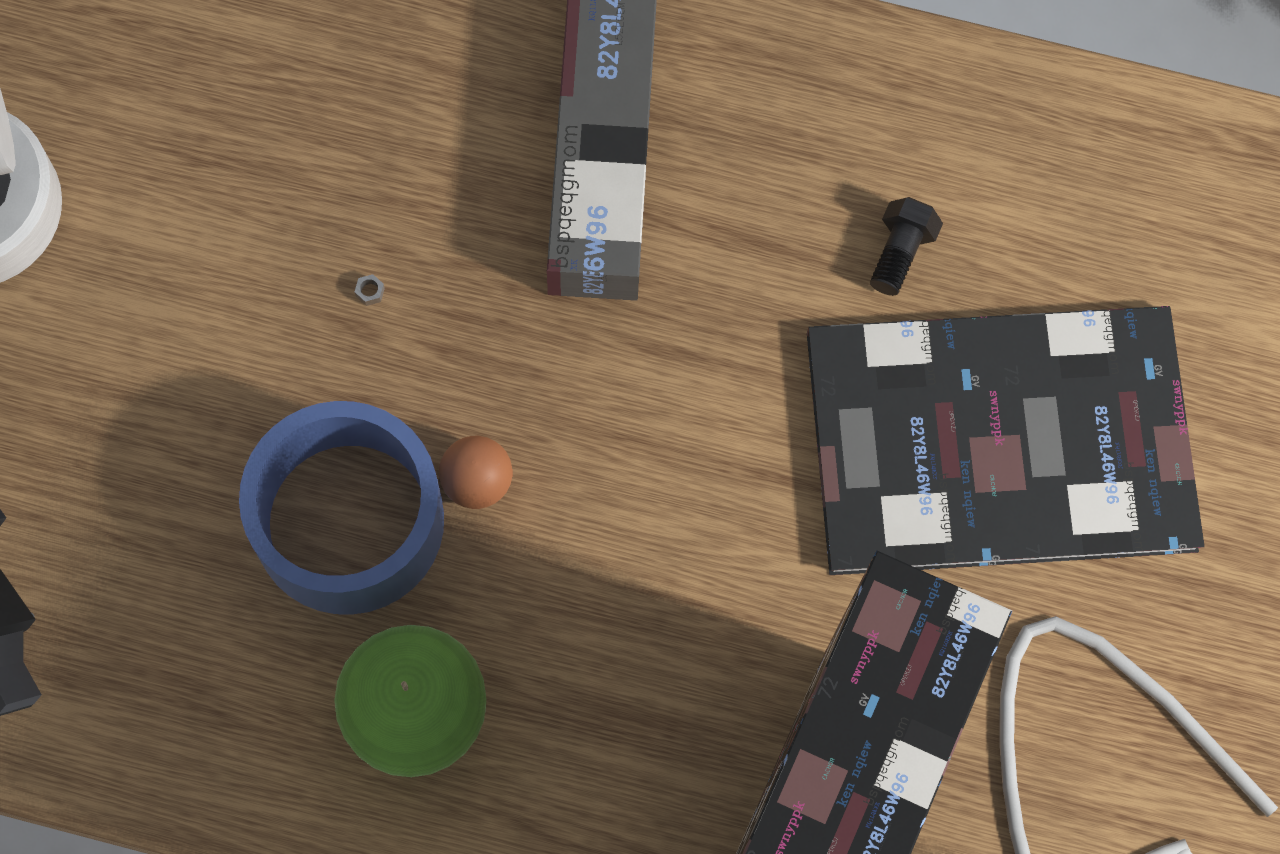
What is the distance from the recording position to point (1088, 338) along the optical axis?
1134 millimetres

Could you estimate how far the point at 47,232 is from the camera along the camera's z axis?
1136 millimetres

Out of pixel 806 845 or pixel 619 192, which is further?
pixel 619 192

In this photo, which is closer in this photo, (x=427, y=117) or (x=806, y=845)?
(x=806, y=845)

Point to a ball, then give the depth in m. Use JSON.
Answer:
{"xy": [475, 472], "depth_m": 1.084}

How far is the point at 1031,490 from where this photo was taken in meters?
1.111

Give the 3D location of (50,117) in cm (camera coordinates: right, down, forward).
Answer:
(-29.9, -15.7, 116.8)

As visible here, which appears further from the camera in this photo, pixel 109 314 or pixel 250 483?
pixel 109 314

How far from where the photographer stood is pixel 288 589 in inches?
42.51

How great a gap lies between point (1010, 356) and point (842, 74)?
17.4 centimetres

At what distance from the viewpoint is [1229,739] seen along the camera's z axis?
42.92 inches

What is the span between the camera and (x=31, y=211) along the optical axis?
1116mm

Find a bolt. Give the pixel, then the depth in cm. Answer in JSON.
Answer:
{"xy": [903, 241], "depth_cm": 113.7}

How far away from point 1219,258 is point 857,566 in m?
0.249

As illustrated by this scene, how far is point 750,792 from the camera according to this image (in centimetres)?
107.8

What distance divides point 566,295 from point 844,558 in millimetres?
191

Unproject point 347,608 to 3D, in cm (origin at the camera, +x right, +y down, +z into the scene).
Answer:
(-13.8, 8.5, 108.5)

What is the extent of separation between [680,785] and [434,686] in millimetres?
133

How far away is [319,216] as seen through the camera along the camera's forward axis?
1156 mm
